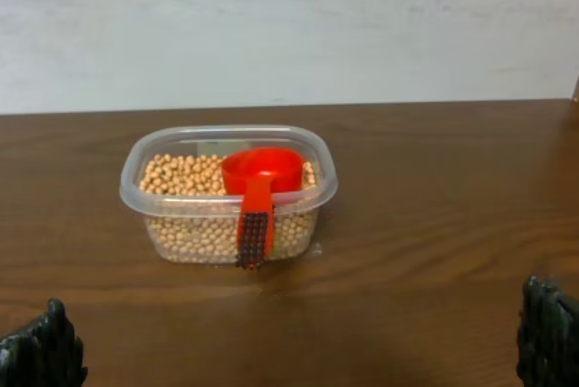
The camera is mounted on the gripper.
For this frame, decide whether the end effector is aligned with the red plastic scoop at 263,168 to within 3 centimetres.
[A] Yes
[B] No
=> [B]
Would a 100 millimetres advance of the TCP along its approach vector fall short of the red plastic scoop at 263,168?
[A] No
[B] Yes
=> [B]
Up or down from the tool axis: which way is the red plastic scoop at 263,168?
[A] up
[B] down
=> [B]
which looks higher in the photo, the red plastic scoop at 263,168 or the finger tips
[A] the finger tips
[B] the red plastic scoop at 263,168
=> [B]
